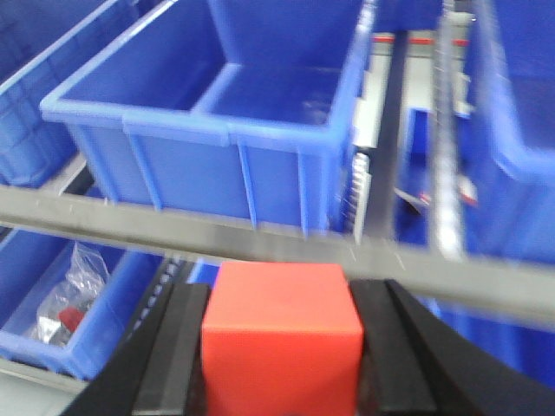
The spot at (278, 286) lies at roughly 105 mm from the camera.
Comparing the spot at (146, 264) with the spot at (499, 172), the nearer to the camera is the spot at (499, 172).
Between the spot at (532, 102) and the spot at (76, 100), the greater distance from the camera belongs to the spot at (532, 102).
The distance from the camera to the spot at (479, 193) is 529 mm.
